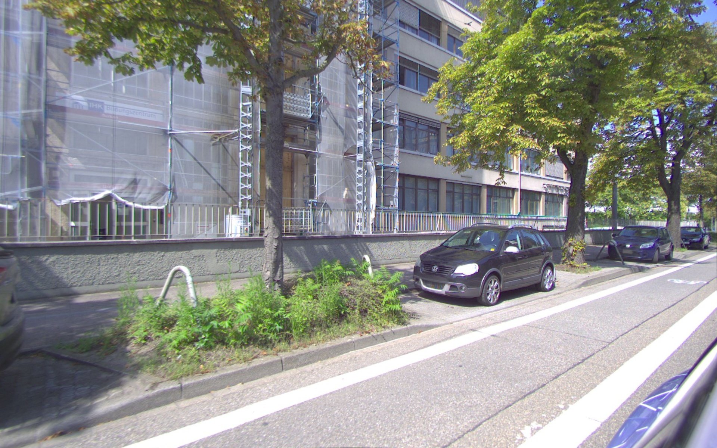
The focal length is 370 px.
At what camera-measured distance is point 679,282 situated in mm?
9395

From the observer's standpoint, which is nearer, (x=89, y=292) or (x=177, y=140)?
(x=89, y=292)

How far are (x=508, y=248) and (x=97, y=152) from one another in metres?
12.3

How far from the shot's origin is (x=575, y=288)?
354 inches

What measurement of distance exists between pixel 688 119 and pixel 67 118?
2598cm

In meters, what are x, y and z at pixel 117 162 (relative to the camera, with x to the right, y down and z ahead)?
(-7.61, -1.77, 11.95)

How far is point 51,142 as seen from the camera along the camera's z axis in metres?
10.9

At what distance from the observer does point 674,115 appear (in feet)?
75.3

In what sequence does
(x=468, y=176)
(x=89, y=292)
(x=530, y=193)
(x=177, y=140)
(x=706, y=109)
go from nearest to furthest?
(x=89, y=292)
(x=177, y=140)
(x=706, y=109)
(x=468, y=176)
(x=530, y=193)

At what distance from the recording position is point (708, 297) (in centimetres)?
751

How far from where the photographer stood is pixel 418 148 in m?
26.7

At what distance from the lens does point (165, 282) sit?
7.73m

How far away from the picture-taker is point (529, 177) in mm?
37090

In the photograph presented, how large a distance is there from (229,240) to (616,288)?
9.21m

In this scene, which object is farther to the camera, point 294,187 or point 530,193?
point 530,193

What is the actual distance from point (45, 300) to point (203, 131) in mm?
7328

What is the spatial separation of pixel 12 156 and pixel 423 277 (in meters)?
10.6

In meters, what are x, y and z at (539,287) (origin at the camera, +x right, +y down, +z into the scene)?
(4.43, 1.56, 8.87)

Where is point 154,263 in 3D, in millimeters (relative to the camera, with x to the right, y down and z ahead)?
(-4071, 849, 7588)

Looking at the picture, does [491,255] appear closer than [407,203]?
Yes

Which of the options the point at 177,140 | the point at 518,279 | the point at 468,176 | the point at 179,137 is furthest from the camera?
the point at 468,176

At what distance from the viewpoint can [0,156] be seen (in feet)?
30.2

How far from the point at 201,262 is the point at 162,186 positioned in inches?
192
